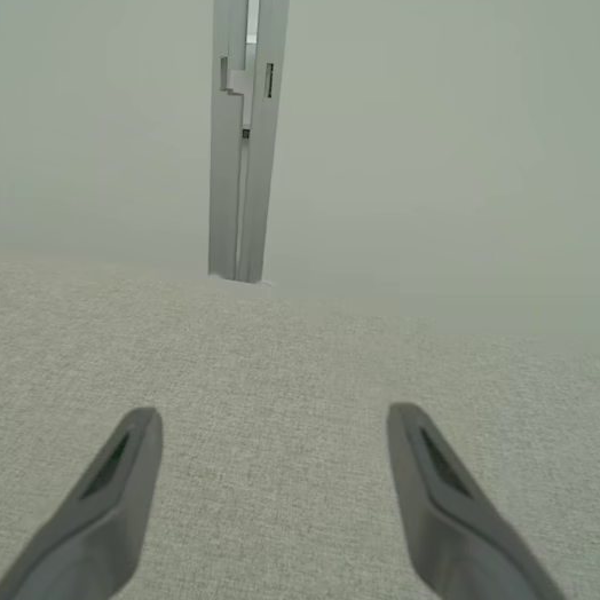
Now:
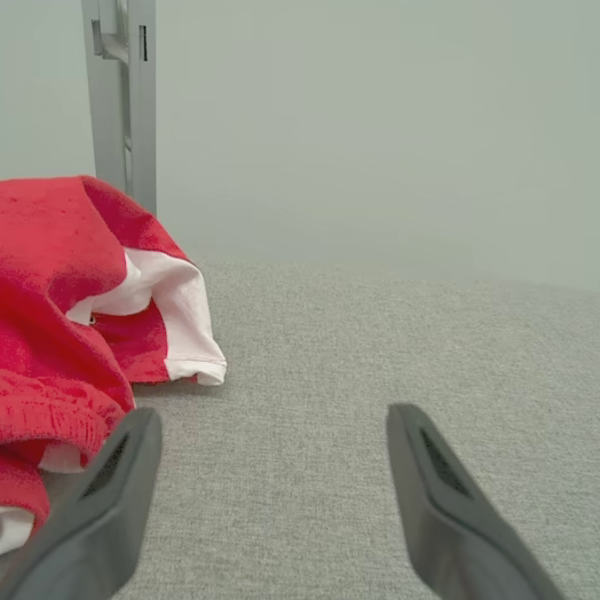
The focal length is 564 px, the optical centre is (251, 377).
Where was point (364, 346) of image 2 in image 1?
[509, 417]
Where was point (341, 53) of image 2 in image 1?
[470, 94]
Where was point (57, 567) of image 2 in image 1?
on the gripper
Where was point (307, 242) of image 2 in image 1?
[415, 283]
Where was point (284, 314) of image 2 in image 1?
[418, 374]
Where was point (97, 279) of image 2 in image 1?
moved
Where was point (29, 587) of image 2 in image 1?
on the gripper
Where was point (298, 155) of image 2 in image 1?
[414, 195]
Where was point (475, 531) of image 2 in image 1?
on the gripper
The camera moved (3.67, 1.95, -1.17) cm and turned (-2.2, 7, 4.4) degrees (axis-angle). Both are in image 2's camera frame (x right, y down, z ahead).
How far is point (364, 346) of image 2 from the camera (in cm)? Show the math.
Match in image 1: (509, 417)
Lens distortion: small
Corrected for the turn = (509, 417) rotated by (2.2, -7, -4.4) degrees = (431, 378)
Disparity in x = 431 - 364 = 67 px
Pixels from centre = 431 - 251 = 180 px
Depth = (focal length · move right - pixels from centre · move ahead) / disparity = (564 · 3.67 - 180 · (-1.17)) / 67 = (2069.88 - (-210.6)) / 67 = 2280.48 / 67 = 34.0 cm
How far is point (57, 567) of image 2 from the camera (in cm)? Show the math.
Match in image 1: it moves with the camera, so can't triangulate
Depth ≈ 7.4 cm
